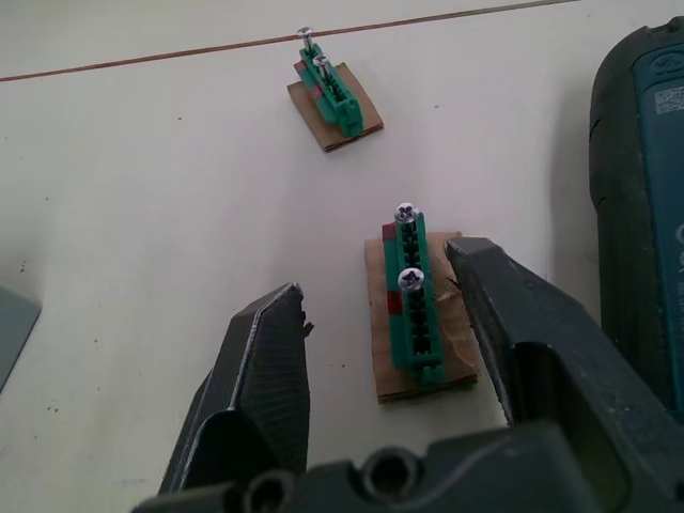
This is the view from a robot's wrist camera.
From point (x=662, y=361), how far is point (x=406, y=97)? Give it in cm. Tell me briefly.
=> Best guess: 11.9 centimeters.
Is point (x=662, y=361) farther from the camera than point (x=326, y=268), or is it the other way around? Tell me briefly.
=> It's point (x=326, y=268).
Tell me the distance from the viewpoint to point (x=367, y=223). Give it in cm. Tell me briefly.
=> It's roughly 13.1 centimeters from the lens.
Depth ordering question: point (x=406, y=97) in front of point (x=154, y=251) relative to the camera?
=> nope
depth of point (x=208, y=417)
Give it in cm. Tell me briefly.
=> Looks like 6.4 centimeters.
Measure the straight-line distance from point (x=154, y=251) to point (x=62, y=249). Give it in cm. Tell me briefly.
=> Approximately 3.2 centimeters.
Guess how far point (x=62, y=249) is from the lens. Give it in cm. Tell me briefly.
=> Depth: 13.5 centimeters.
